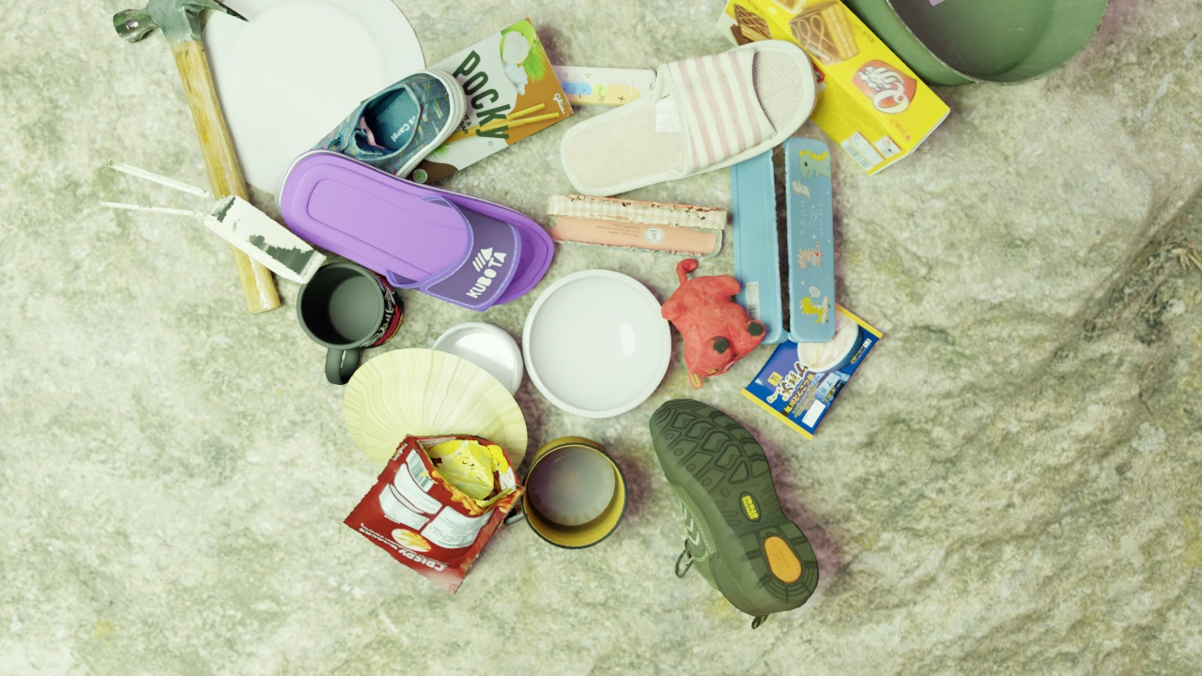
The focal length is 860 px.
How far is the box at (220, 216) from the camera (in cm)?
77.4
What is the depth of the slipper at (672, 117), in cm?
83.6
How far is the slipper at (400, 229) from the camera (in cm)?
79.9
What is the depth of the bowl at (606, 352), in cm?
88.4
